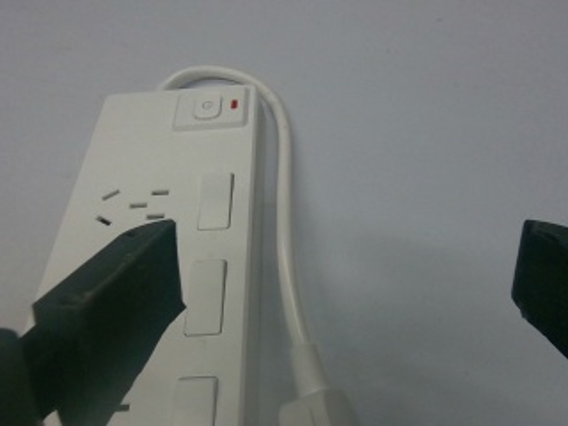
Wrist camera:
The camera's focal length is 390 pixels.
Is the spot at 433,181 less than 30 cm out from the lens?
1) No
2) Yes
2
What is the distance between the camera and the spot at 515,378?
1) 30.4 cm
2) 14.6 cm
2
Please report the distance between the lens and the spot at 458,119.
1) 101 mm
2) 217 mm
2
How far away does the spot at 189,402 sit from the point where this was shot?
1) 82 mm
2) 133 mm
2
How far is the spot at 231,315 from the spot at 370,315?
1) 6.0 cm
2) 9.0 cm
1
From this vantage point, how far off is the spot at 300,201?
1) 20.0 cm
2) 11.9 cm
1
